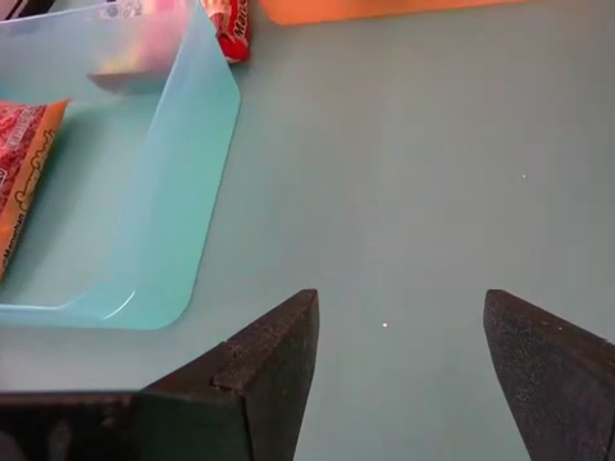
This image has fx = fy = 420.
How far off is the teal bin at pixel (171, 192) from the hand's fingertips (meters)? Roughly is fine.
0.14 meters
